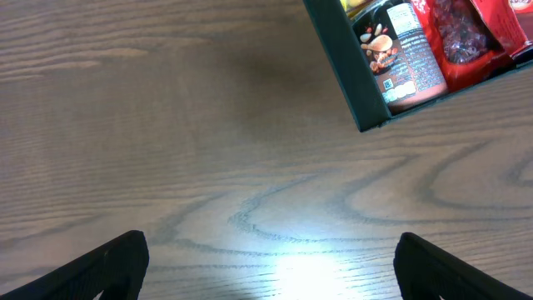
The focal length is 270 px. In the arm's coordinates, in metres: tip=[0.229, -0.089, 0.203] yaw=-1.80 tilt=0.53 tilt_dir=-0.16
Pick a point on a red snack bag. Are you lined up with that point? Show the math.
Red snack bag: pixel (469, 52)
Where the gripper would land: (274, 193)
Error right in the picture ≈ 0.183 m
Error up in the picture ≈ 0.139 m
Picture right, in the arm's axes = (cos(yaw), sin(yaw)) = (cos(-1.80), sin(-1.80)) = (-0.227, -0.974)
Picture up, in the arm's axes = (-sin(yaw), cos(yaw)) = (0.974, -0.227)
Move = error right × picture right + error up × picture up = 0.183 × (-0.227, -0.974) + 0.139 × (0.974, -0.227) = (0.094, -0.210) m
Target = tip + move = (0.229, -0.089) + (0.094, -0.210) = (0.323, -0.299) m
Length of the move = √(0.094² + (-0.210)²) = 0.230 m
Lined up (within 0.02 m)? 0.230 ≥ 0.02, so no
